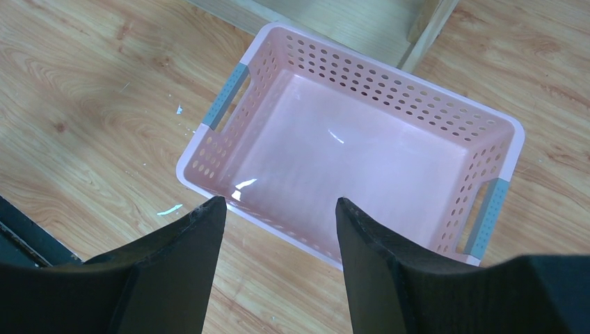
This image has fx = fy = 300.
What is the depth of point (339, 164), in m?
0.38
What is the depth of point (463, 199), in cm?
32.7
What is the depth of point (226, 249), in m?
0.36
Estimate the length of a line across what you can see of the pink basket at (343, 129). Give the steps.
Physical size ≈ 29.6 cm
Opposite edges: (214, 103), (495, 222)
Size in pixels = √((495 − 214)² + (222 − 103)²) = 305 px
